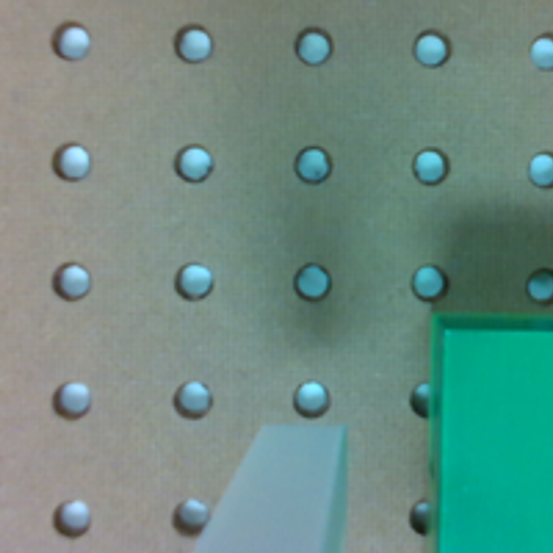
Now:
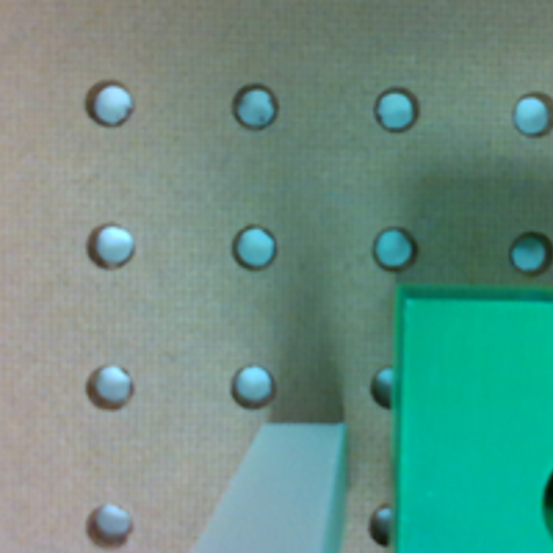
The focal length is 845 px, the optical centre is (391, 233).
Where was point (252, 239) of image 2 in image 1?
[311, 275]
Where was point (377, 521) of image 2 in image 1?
[416, 513]
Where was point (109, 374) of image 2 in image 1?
[191, 389]
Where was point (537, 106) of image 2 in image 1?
[548, 162]
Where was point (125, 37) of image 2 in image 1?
[206, 109]
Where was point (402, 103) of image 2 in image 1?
[435, 161]
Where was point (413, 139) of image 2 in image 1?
[444, 191]
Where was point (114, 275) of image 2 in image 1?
[197, 305]
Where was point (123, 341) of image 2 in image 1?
[203, 361]
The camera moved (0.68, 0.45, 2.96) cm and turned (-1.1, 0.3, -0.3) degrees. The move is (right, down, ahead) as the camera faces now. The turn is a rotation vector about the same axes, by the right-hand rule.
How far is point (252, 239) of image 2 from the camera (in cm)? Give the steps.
Same point in image 1: (311, 275)
Lens distortion: small
Without the rotation = (311, 275) rotated by (1.1, -0.3, 0.3) degrees = (306, 258)
Disparity in x = 306 - 252 = 54 px
Pixels from centre = 306 - 391 = -85 px
Depth = (focal length × move right - pixels from centre × move ahead) / disparity = (845 × 0.68 - (-85) × 2.96) / 54 = (574.6 - (-251.6)) / 54 = 826.2 / 54 = 15.3 cm
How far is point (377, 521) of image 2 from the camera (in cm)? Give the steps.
Same point in image 1: (416, 513)
Lens distortion: small
Without the rotation = (416, 513) rotated by (1.1, -0.3, 0.3) degrees = (410, 495)
Disparity in x = 410 - 377 = 33 px
Pixels from centre = 410 - 391 = 19 px
Depth = (focal length × move right - pixels from centre × move ahead) / disparity = (845 × 0.68 - 19 × 2.96) / 33 = (574.6 - 56.24) / 33 = 518.36 / 33 = 15.7 cm
